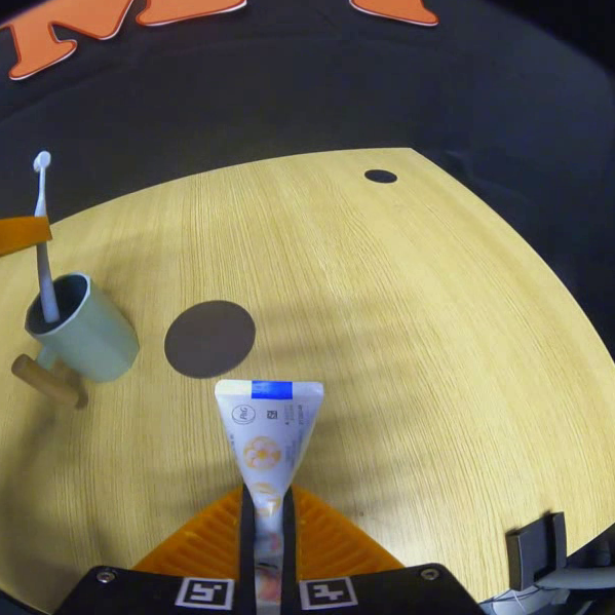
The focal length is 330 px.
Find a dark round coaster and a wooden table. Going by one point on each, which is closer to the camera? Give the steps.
Dark round coaster: at (209, 339), depth ~ 30.1 cm
Wooden table: at (424, 334), depth ~ 26.7 cm
Depths: 26.7 < 30.1
Answer: wooden table
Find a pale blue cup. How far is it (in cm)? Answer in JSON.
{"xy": [90, 334], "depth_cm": 24.2}
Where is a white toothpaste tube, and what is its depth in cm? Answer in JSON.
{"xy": [268, 431], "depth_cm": 13.3}
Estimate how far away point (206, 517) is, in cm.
11.7
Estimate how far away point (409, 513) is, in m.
0.192
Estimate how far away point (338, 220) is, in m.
0.370
